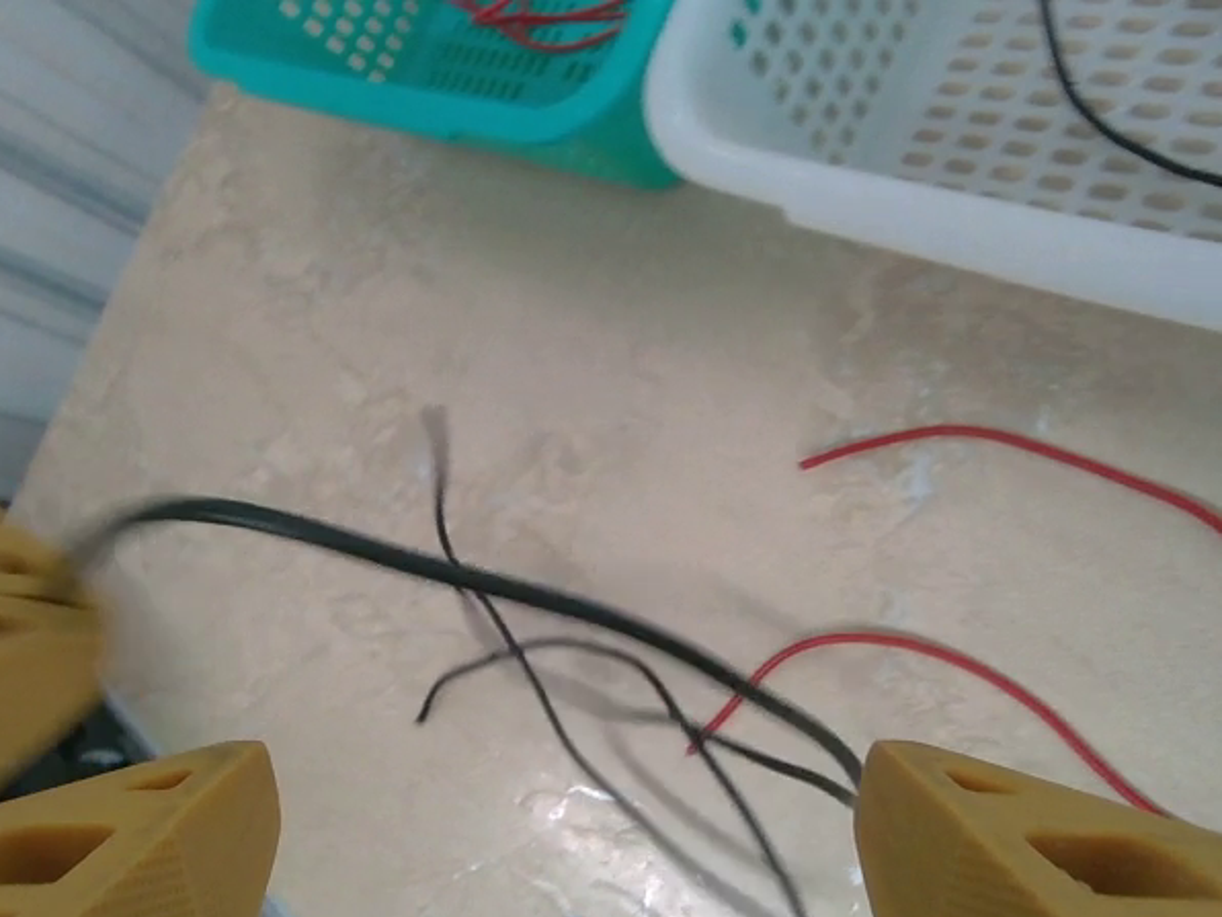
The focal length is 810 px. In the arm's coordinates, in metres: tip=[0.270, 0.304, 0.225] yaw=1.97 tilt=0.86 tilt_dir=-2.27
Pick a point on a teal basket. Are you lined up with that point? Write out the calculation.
Teal basket: at (409, 66)
Where the gripper would land if lowered vertically: (867, 737)
Error right in the image ≈ -0.202 m
Error up in the image ≈ 0.352 m
Image right, in the arm's axes = (cos(yaw), sin(yaw)) = (cos(1.97), sin(1.97)) = (-0.389, 0.921)
Image up, in the arm's axes = (-sin(yaw), cos(yaw)) = (-0.921, -0.389)
Move = error right × image right + error up × image up = -0.202 × (-0.389, 0.921) + 0.352 × (-0.921, -0.389) = (-0.246, -0.323) m
New position = tip + move = (0.270, 0.304) + (-0.246, -0.323) = (0.024, -0.019) m
Distance to move = √((-0.246)² + (-0.323)²) = 0.406 m
Lined up (within 0.02 m)? 0.406 ≥ 0.02, so no
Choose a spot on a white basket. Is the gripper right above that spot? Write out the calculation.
White basket: at (905, 124)
Where the gripper would land if lowered vertically: (867, 737)
Error right in the image ≈ 0.038 m
Error up in the image ≈ 0.219 m
Image right, in the arm's axes = (cos(yaw), sin(yaw)) = (cos(1.97), sin(1.97)) = (-0.389, 0.921)
Image up, in the arm's axes = (-sin(yaw), cos(yaw)) = (-0.921, -0.389)
Move = error right × image right + error up × image up = 0.038 × (-0.389, 0.921) + 0.219 × (-0.921, -0.389) = (-0.216, -0.050) m
New position = tip + move = (0.270, 0.304) + (-0.216, -0.050) = (0.054, 0.254) m
Distance to move = √((-0.216)² + (-0.050)²) = 0.222 m
Lined up (within 0.02 m)? 0.222 ≥ 0.02, so no
